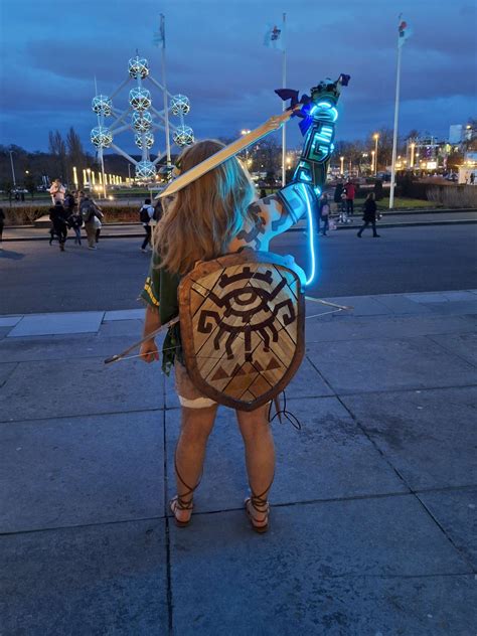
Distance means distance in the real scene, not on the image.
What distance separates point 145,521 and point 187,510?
247 millimetres

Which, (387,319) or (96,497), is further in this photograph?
(387,319)

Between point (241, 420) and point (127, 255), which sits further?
point (127, 255)

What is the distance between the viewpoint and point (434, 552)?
2.41 metres

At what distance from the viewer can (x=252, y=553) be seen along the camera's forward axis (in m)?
2.42

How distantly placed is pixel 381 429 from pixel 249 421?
153 centimetres

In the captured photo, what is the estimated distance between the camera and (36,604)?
2168mm

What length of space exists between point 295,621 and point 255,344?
111 centimetres

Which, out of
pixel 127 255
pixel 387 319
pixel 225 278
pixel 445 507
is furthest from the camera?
pixel 127 255

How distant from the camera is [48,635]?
2.02 m

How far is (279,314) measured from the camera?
7.32 ft

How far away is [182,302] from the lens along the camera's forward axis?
2.10 metres

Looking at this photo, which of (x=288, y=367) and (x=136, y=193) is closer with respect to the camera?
(x=288, y=367)

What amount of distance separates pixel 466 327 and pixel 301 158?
13.3ft

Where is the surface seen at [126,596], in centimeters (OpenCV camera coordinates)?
(-47, 117, 220)

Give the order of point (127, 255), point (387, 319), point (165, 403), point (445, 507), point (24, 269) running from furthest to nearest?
1. point (127, 255)
2. point (24, 269)
3. point (387, 319)
4. point (165, 403)
5. point (445, 507)

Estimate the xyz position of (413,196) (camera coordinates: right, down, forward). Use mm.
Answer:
(11444, -7948, 34219)

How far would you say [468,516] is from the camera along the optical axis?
2.65 metres

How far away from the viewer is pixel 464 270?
10.5 meters

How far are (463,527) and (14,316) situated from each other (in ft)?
20.4

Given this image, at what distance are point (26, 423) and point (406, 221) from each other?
1992 centimetres

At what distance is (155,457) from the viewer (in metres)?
3.26

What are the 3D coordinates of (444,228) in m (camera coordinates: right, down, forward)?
(7.50, -3.24, 19.02)
